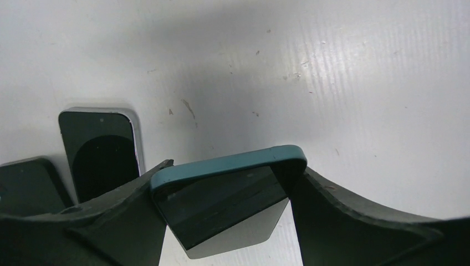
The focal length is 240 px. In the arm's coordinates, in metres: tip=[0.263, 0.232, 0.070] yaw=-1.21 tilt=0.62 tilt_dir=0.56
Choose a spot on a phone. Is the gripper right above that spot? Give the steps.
Phone: pixel (221, 194)
Where the gripper would land: (232, 163)
Gap right in the picture ≈ 0.001 m
Gap up in the picture ≈ -0.001 m
Picture right, in the arm's axes = (cos(yaw), sin(yaw)) = (cos(-1.21), sin(-1.21)) = (0.353, -0.936)
Picture up, in the arm's axes = (-sin(yaw), cos(yaw)) = (0.936, 0.353)
Move = gap right · picture right + gap up · picture up = 0.001 · (0.353, -0.936) + (-0.001) · (0.936, 0.353) = (-0.001, -0.001) m
Goal = tip + move = (0.263, 0.232) + (-0.001, -0.001) = (0.262, 0.231) m
Length of the move = √((-0.001)² + (-0.001)²) = 0.001 m
Lined up (within 0.02 m)? 0.001 < 0.02, so yes
